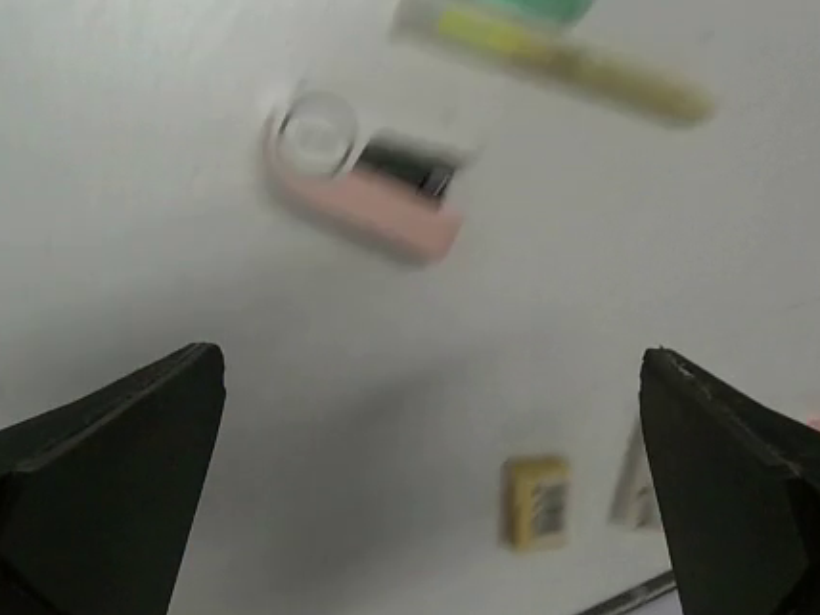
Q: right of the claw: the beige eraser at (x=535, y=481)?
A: yes
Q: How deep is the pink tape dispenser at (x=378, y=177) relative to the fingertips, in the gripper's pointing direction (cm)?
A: 8.4 centimeters
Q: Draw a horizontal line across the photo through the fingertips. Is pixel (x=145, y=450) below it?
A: yes
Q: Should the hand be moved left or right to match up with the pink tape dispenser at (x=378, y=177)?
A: left
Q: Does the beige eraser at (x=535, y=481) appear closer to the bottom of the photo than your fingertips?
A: yes
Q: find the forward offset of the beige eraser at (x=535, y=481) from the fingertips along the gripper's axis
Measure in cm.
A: 3.4 centimeters
